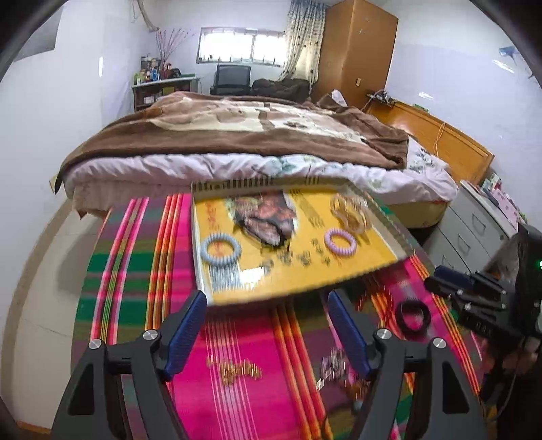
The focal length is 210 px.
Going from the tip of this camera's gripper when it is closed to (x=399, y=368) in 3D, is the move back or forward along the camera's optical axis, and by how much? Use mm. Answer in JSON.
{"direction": "back", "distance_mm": 78}

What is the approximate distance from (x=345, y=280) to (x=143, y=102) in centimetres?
270.8

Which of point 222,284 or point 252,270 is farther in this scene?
point 252,270

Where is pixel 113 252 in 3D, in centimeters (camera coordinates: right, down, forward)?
(-22.7, 2.3, 24.4)

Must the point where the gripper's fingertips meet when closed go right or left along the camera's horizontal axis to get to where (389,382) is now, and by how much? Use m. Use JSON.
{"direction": "right", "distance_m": 0.040}

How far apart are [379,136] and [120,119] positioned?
1.536 m

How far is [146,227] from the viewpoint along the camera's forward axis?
29.0 centimetres

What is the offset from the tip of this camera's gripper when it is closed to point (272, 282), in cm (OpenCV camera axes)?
(0.5, 2.1, 12.0)

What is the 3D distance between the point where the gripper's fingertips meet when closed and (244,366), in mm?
106

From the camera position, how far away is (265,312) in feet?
0.734

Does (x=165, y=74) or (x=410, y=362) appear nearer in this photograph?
(x=410, y=362)

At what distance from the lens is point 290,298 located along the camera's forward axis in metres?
0.222

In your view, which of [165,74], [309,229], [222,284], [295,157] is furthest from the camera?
[165,74]

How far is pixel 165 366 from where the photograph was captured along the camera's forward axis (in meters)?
0.060

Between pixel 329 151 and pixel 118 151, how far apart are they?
0.810 meters

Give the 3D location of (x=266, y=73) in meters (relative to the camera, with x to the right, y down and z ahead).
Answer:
(-0.028, -2.077, 2.059)

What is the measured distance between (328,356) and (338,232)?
195mm

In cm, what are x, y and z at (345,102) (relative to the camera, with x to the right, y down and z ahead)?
(76.1, -133.6, 166.1)

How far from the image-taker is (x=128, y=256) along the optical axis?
0.244 metres

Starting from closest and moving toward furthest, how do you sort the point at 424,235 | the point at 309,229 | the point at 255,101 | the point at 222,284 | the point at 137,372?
1. the point at 137,372
2. the point at 222,284
3. the point at 309,229
4. the point at 424,235
5. the point at 255,101

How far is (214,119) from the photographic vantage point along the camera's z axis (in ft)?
2.804

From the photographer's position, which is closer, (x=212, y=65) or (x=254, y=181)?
(x=254, y=181)

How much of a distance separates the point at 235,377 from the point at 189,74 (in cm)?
289.0

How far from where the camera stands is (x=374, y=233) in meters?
0.351

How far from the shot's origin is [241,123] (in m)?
0.885

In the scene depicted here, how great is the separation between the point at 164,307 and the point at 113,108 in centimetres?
218.2

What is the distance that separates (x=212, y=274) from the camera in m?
0.247
